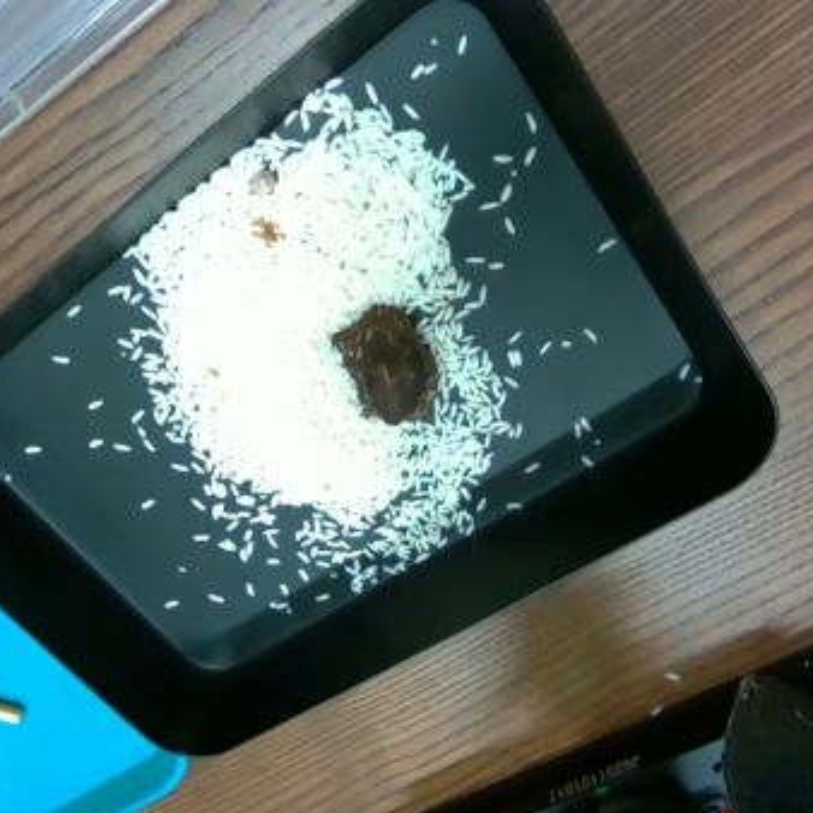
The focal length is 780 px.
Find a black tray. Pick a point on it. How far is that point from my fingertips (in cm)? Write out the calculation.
Where the fingertips would meet: pixel (347, 716), depth: about 9.5 cm
Black tray: pixel (208, 672), depth: about 35.6 cm
Forward = object depth - fingertip depth = 35.6 - 9.5 = 26.1 cm
Right of the fingertips: about -6.4 cm
Down from the fingertips: about 7.6 cm
Straight-line distance = sqrt(forward^2 + right^2 + down^2) = sqrt(26.1^2 + (-6.4)^2 + 7.6^2) = 27.9 cm
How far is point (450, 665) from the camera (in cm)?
35.2
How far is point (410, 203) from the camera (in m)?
0.26
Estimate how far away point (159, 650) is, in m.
0.35
